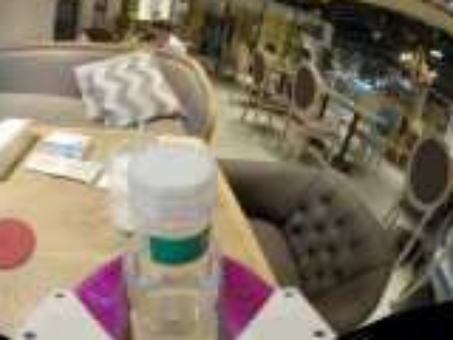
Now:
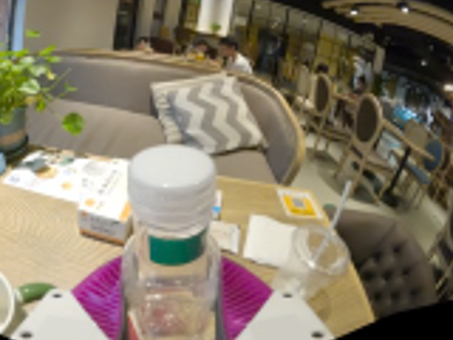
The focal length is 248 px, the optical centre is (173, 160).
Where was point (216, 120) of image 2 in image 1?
[131, 93]
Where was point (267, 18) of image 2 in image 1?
[209, 2]
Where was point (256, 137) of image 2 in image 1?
[171, 106]
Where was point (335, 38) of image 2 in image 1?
[280, 17]
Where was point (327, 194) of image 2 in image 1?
hidden
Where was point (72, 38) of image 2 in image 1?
[11, 36]
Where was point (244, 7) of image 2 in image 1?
out of view
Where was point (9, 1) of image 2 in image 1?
out of view
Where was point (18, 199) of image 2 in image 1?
out of view
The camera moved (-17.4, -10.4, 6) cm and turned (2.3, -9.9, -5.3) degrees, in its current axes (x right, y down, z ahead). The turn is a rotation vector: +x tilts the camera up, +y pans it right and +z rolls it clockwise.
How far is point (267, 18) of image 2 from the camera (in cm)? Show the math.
Match in image 1: (209, 2)
Lens distortion: too large to triangulate
Depth ≈ 509.6 cm
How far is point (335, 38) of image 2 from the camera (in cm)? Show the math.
Match in image 1: (280, 17)
Lens distortion: too large to triangulate
Depth ≈ 486.0 cm
